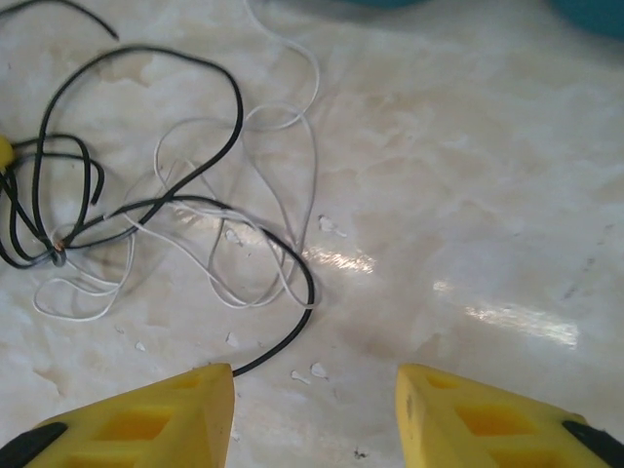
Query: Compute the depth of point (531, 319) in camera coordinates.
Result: 171 mm
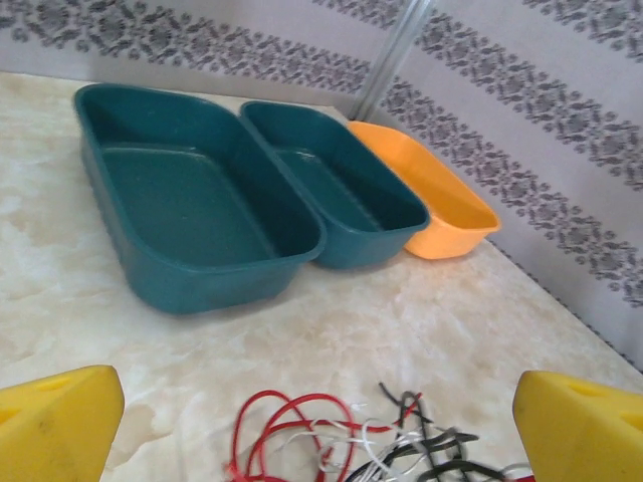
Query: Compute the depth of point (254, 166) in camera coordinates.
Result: 408 mm
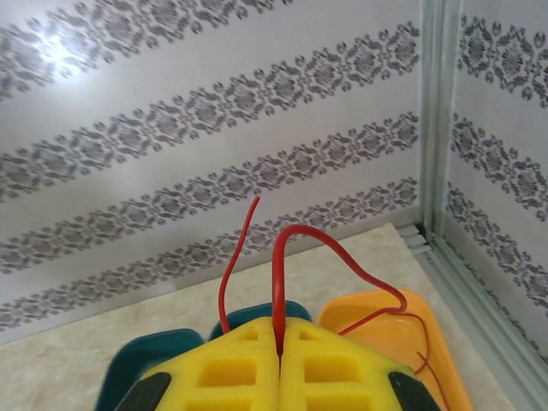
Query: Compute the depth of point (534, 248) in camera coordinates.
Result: 426 mm
